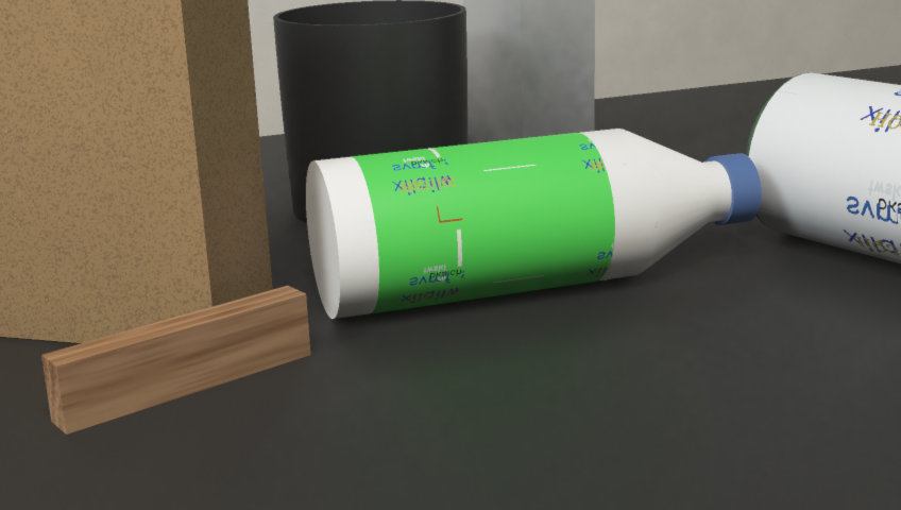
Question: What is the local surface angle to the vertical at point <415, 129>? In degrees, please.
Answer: Around 1 deg.

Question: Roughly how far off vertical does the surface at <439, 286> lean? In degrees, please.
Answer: Around 31 deg.

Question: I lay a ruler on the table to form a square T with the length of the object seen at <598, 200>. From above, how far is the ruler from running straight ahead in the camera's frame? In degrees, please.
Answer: Around 17 deg.

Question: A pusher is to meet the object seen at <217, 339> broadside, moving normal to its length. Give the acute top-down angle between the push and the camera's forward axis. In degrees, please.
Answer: Around 39 deg.

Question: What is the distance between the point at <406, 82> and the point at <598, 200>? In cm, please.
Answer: Around 13.6cm.

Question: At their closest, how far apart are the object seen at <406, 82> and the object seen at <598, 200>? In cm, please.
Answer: Around 6.6cm.

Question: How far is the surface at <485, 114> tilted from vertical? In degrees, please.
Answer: Around 0 deg.

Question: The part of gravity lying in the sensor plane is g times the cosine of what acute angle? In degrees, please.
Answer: Around 19 deg.

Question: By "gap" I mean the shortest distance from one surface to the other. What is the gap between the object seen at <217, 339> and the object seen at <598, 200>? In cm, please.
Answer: Around 1.6cm.

